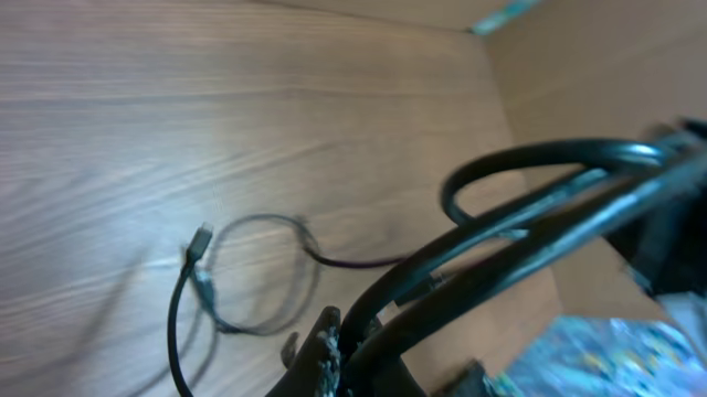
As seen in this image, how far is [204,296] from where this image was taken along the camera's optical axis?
46.3 centimetres

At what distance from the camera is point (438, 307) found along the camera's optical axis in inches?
2.85

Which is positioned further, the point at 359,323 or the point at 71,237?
the point at 71,237

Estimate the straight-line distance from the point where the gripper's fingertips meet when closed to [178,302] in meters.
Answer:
0.422

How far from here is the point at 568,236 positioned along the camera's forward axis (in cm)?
7.1

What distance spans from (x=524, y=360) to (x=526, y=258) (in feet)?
4.164

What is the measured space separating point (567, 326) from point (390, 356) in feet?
3.765

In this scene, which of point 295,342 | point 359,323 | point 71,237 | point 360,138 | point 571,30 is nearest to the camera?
point 359,323

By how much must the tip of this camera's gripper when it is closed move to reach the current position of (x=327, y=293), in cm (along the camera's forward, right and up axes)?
(47.1, -4.2, -11.6)

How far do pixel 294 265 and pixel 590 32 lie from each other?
83.2 cm

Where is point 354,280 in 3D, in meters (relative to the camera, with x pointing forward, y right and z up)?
(0.600, -0.001, -0.137)

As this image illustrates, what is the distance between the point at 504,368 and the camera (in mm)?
780

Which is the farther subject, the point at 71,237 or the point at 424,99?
the point at 424,99

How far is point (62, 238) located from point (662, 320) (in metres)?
1.140

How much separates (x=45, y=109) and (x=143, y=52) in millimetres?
138

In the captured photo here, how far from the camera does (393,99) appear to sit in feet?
2.441

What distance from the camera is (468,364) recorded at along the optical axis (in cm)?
71.9

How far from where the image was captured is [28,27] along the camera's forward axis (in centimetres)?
41.1

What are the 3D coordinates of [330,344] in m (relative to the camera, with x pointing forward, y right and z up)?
(0.071, -0.005, -0.029)

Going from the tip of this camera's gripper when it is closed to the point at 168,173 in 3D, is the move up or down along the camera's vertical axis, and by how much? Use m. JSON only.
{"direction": "up", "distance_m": 0.067}

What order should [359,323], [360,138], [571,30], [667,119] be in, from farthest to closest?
[571,30], [667,119], [360,138], [359,323]

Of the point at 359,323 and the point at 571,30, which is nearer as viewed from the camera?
the point at 359,323

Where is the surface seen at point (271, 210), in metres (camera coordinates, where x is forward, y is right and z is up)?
(0.539, -0.125, -0.017)

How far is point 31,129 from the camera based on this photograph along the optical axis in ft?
1.292

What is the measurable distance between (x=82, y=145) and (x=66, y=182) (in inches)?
1.89

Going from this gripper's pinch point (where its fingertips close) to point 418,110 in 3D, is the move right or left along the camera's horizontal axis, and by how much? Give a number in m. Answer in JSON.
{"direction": "right", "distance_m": 0.139}

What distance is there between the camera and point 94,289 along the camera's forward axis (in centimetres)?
39.8
